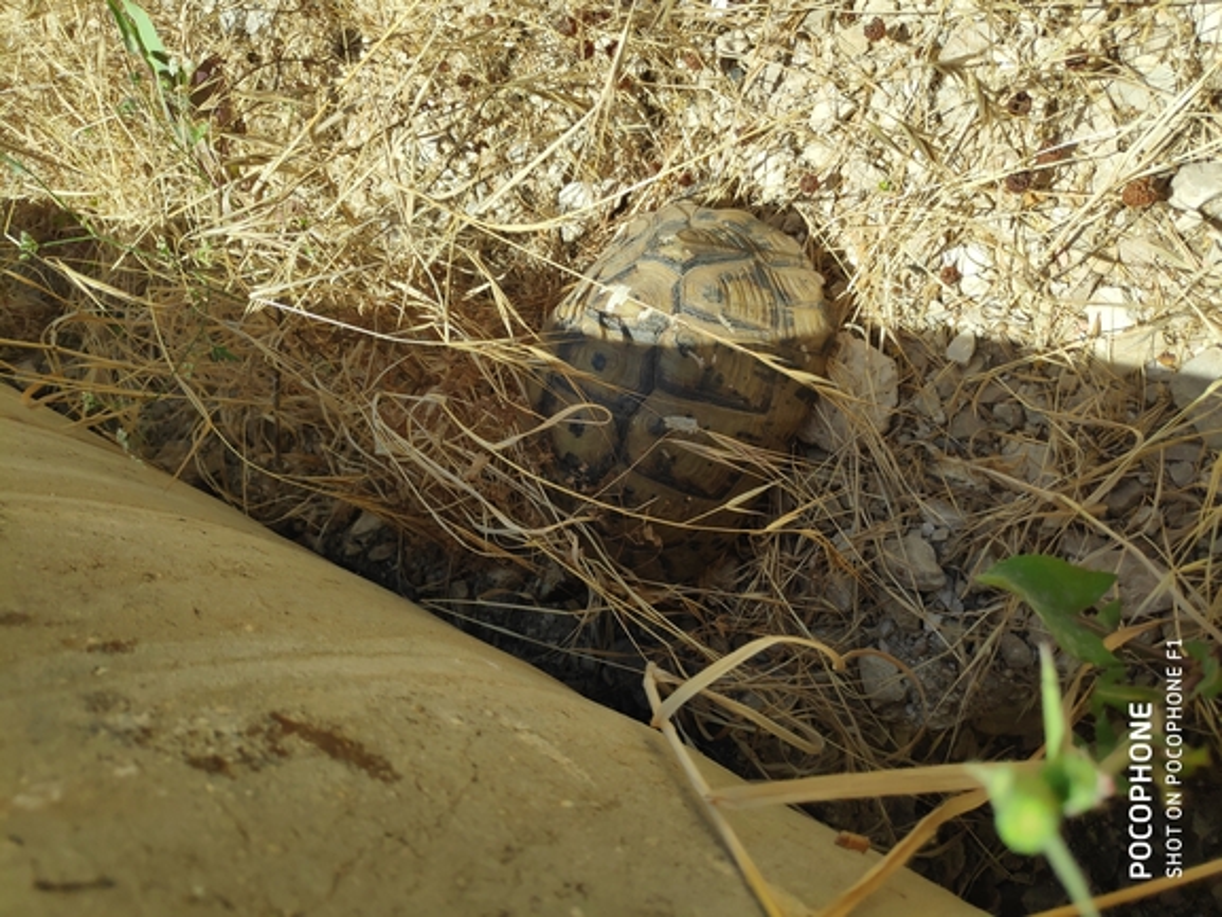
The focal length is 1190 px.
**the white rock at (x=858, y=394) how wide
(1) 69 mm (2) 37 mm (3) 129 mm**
2

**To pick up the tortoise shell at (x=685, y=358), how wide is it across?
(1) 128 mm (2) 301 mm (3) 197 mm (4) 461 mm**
1

